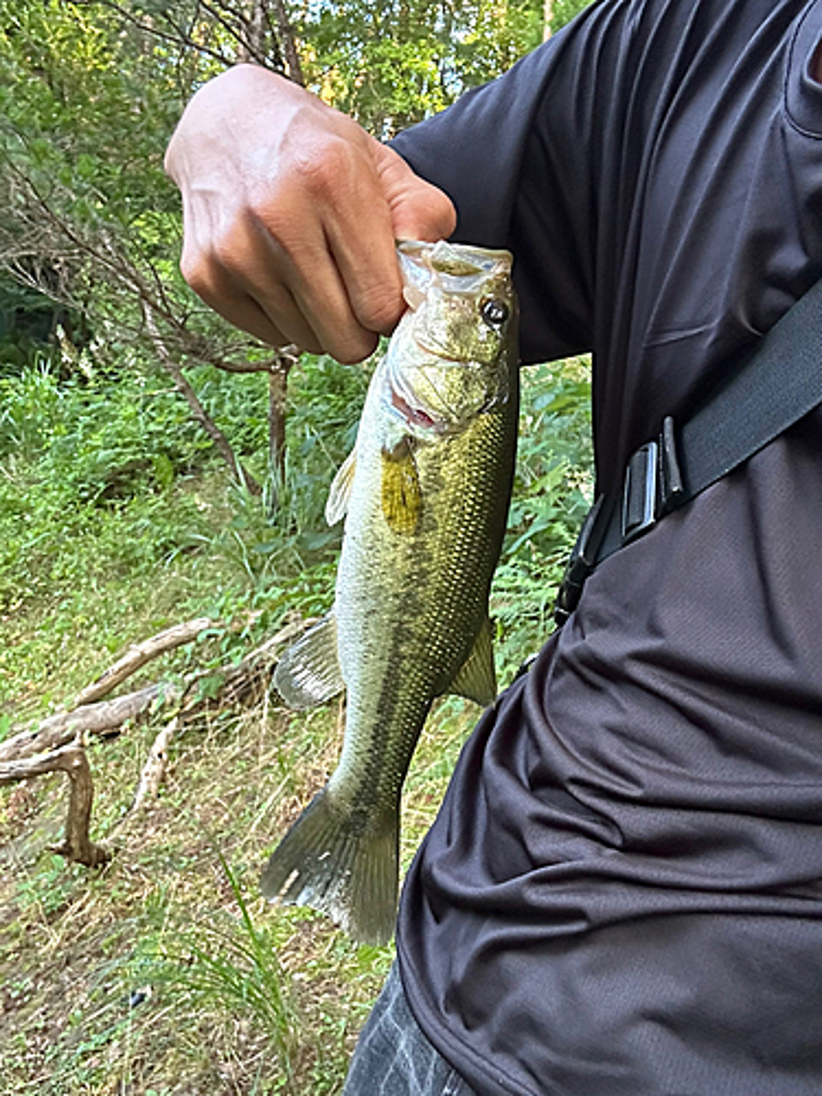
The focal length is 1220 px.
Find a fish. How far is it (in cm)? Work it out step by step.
Location: (406, 571)
Endpoints: (334, 919), (478, 248)
Apparent size = √((478 − 334)² + (919 − 248)²) = 686 px
Physical size ≈ 28.0 cm
Distance from the camera = focal length × physical size / apparent size = 1220 × 28.0 / 686 = 49.8 cm
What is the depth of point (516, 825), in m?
0.382
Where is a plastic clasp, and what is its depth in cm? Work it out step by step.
Location: (581, 562)
Endpoints: (560, 625), (603, 496)
Apparent size = √((603 − 560)² + (625 − 496)²) = 136 px
Physical size ≈ 5.0 cm
Distance from the camera = focal length × physical size / apparent size = 1220 × 5.0 / 136 = 44.9 cm
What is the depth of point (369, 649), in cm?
51.6
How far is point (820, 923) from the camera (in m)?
0.335
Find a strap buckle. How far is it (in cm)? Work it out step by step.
Location: (625, 514)
Endpoints: (555, 619), (676, 439)
Apparent size = √((676 − 555)² + (619 − 439)²) = 217 px
Physical size ≈ 7.2 cm
Distance from the camera = focal length × physical size / apparent size = 1220 × 7.2 / 217 = 40.5 cm
